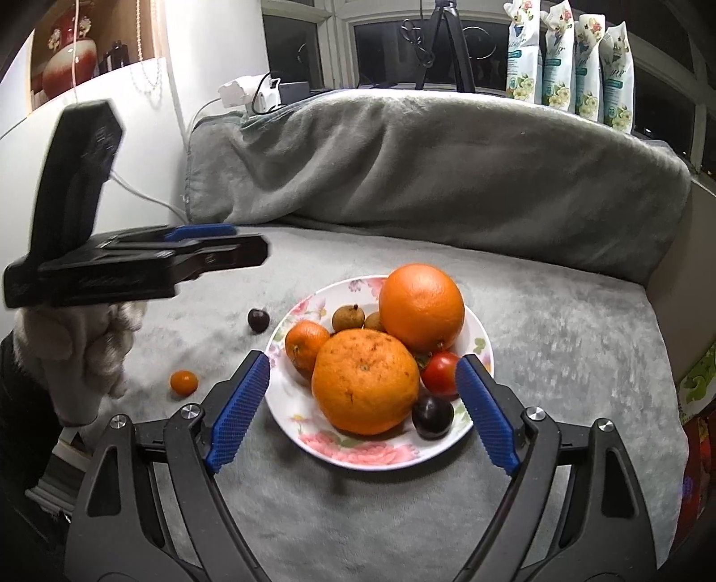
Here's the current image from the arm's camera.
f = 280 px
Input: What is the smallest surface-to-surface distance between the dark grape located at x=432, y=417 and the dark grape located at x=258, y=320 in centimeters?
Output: About 17 cm
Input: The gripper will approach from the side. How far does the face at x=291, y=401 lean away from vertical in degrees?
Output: About 56°
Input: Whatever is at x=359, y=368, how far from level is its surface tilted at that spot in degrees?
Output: About 8°
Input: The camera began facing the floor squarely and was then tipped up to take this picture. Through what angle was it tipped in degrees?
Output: About 49°
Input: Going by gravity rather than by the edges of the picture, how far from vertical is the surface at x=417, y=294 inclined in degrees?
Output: About 70°
